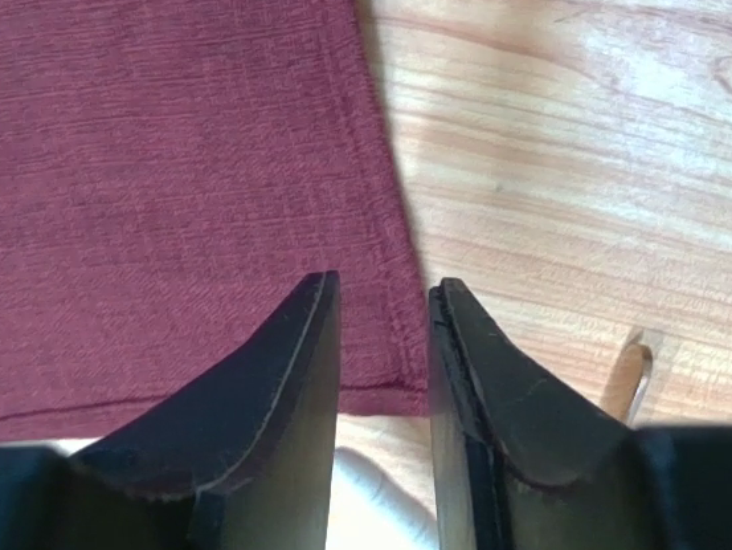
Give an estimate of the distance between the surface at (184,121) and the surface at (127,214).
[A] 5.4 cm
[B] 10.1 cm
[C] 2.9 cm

C

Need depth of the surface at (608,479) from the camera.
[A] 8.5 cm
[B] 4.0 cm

B

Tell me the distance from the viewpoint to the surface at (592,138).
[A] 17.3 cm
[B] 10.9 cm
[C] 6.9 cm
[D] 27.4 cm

A

